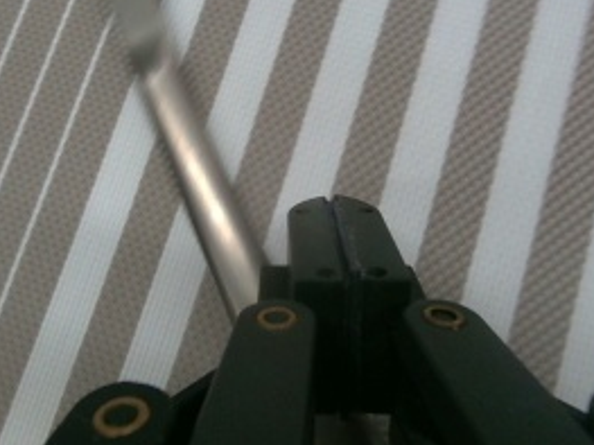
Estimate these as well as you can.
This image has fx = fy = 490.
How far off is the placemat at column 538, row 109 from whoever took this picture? Approx. 11.1 cm
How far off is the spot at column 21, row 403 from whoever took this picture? Approx. 11.2 cm
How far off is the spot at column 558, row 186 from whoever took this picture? Approx. 10.8 cm
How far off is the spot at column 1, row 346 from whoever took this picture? Approx. 11.4 cm
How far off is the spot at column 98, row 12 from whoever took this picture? Approx. 12.4 cm
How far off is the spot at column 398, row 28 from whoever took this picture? Approx. 11.7 cm
